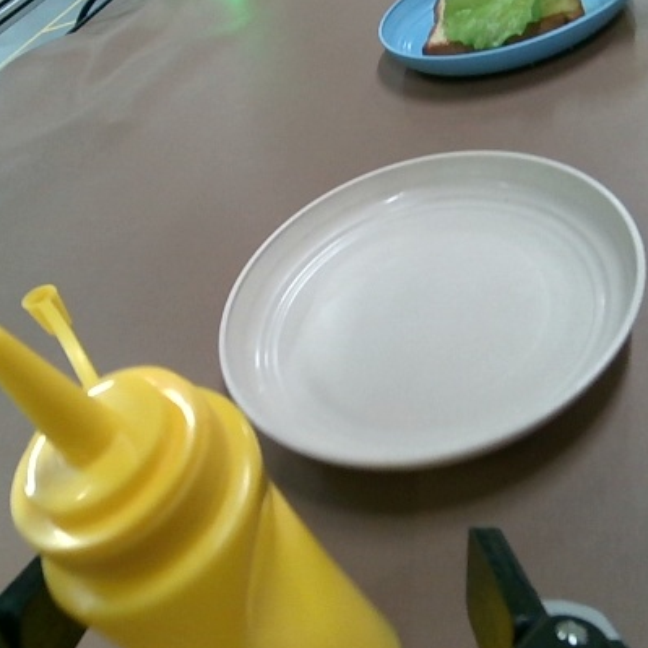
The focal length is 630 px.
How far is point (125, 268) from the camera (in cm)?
44.2
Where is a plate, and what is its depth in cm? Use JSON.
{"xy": [440, 301], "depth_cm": 31.1}
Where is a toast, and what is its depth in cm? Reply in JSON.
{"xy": [440, 44], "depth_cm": 47.4}
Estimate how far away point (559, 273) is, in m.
0.29
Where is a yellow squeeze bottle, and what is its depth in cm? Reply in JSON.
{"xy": [166, 536], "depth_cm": 10.7}
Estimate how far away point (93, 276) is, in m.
0.45
